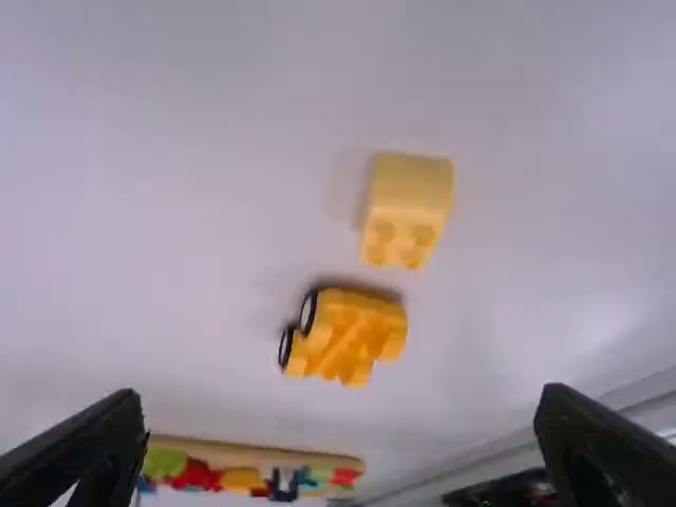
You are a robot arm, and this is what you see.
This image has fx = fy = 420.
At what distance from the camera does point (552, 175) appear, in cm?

~17.8 centimeters

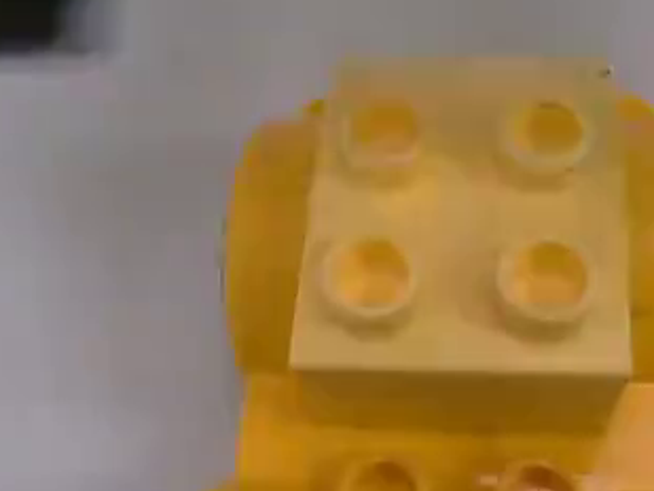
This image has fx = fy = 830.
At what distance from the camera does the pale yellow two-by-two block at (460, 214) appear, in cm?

~8.1 centimeters

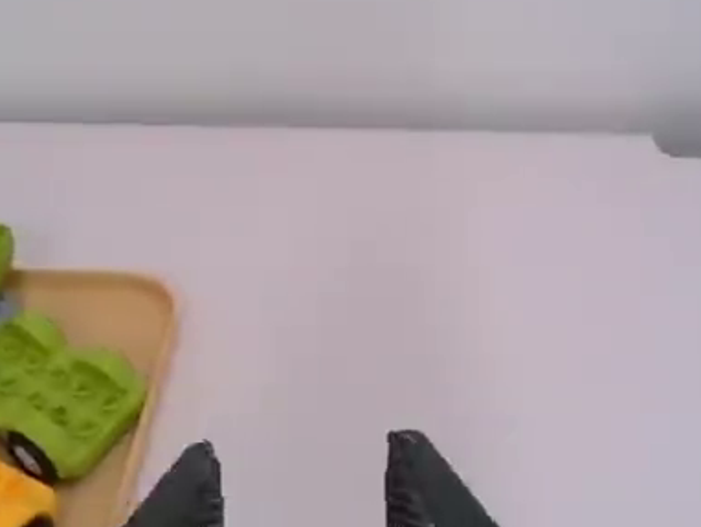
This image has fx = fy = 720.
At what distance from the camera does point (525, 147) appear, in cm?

~54.8 centimeters

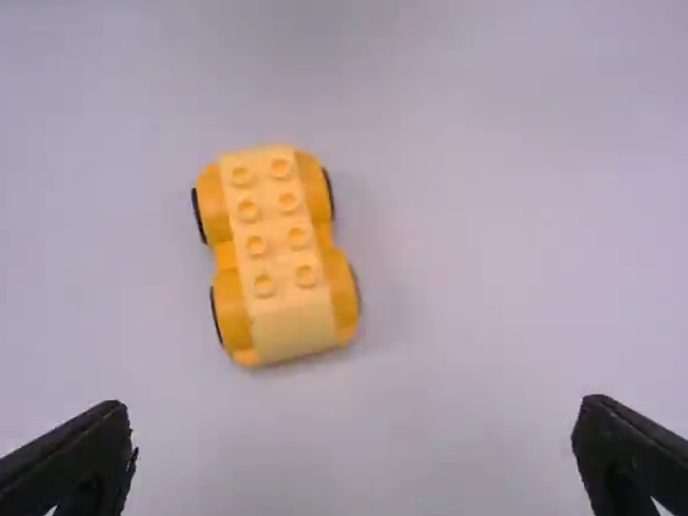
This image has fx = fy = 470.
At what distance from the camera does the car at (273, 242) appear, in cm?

~18.2 centimeters

